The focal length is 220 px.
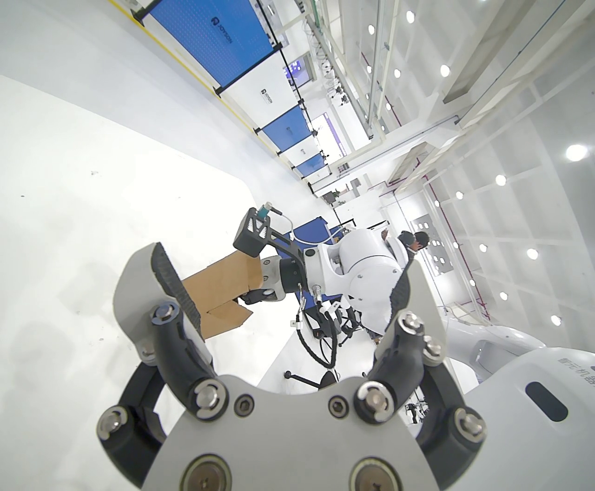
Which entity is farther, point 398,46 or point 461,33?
point 398,46

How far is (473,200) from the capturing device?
5605 mm

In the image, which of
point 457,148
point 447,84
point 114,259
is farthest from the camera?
point 457,148

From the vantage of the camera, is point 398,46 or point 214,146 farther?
point 398,46

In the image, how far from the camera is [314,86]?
598.7cm

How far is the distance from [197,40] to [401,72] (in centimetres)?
514.5

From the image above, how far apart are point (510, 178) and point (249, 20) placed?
5.512m

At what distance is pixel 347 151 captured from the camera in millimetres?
6704

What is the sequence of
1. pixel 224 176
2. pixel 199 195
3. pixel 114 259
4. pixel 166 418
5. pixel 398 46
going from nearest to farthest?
pixel 166 418 → pixel 114 259 → pixel 199 195 → pixel 224 176 → pixel 398 46

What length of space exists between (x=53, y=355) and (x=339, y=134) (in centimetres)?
749.8

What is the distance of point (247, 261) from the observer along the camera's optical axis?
336 millimetres

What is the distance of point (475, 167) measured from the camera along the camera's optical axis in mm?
5149

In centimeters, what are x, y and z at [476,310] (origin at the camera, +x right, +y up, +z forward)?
(570.6, -181.2, 653.2)

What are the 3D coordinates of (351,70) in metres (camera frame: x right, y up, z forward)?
(1.798, 5.290, 6.261)

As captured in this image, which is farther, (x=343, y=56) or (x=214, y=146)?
(x=343, y=56)

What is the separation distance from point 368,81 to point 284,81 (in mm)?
4064

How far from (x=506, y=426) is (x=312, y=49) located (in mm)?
7545

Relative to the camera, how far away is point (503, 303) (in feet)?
18.934

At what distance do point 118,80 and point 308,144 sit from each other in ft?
15.221

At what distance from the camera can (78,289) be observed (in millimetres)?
254

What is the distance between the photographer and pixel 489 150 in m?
4.574

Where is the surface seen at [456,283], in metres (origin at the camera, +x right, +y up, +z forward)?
(5.186, -1.006, 6.744)

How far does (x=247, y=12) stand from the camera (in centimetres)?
246.5
